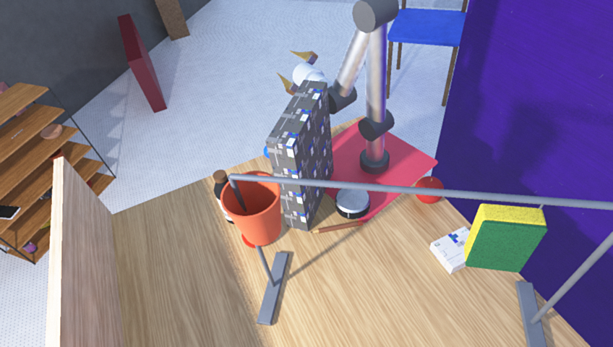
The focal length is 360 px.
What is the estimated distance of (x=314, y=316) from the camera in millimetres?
726

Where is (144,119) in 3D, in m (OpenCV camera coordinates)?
(-1.207, -0.400, 2.695)

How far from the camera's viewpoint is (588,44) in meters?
0.785

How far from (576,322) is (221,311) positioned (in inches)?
43.12

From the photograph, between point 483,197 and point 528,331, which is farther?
point 528,331

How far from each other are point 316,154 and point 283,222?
0.199m

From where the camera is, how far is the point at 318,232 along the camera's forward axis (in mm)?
850

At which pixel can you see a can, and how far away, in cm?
(352, 203), 86.1 cm

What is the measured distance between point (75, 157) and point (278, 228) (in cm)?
196.6

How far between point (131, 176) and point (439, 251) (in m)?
2.074

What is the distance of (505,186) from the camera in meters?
1.182

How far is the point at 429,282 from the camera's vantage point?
0.748 m

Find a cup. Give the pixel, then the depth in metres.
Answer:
[254, 204], 0.574 metres

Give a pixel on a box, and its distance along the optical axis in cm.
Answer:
(303, 152), 71.8 cm

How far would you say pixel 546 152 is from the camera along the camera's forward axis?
987 millimetres

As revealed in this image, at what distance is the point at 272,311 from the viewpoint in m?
0.730

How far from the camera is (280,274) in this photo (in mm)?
783

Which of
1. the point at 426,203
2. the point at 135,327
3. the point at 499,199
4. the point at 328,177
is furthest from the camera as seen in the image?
the point at 328,177

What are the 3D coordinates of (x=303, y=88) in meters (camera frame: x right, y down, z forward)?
(-0.005, -0.181, 0.772)

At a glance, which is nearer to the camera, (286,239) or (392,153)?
(286,239)
